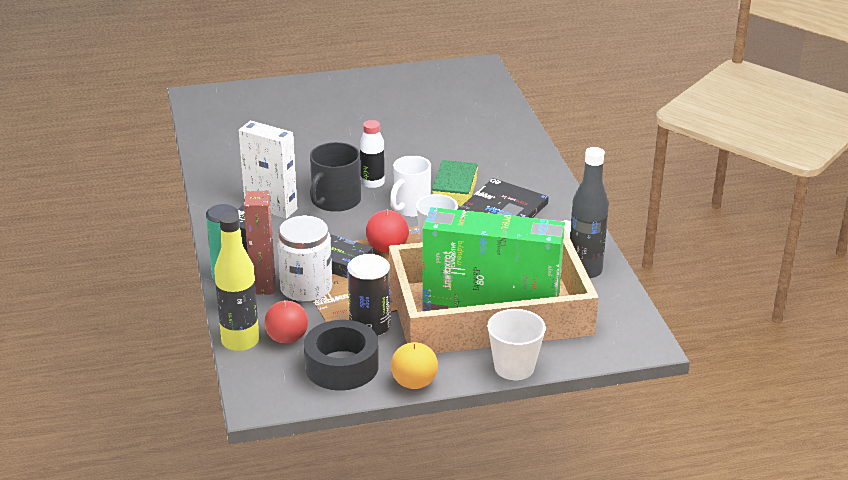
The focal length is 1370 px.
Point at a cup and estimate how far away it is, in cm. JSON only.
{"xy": [515, 342], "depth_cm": 213.9}
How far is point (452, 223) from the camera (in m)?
2.156
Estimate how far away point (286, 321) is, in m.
2.135
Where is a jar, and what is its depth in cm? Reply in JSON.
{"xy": [304, 258], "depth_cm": 220.6}
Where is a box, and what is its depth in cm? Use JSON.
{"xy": [488, 259], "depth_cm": 215.3}
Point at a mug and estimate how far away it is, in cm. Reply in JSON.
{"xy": [410, 184], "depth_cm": 244.4}
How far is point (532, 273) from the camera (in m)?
2.152
